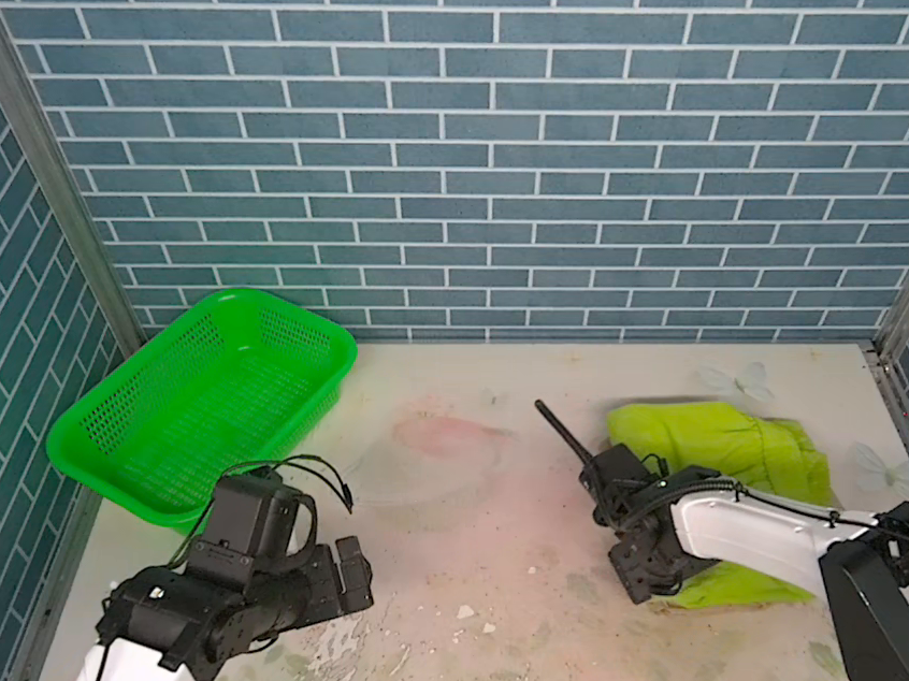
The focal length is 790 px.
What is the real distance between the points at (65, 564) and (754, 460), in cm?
92.1
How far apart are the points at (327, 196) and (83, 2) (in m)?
0.35
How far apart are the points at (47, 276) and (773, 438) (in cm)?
98.1
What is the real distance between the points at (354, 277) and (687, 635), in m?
0.69
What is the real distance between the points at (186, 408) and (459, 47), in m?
0.63
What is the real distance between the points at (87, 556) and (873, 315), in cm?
119.9
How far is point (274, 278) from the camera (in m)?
1.20
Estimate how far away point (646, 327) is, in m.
1.27
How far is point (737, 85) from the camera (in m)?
0.96
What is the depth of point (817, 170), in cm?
104.7
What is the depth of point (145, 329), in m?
1.27
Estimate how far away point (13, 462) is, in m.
0.95
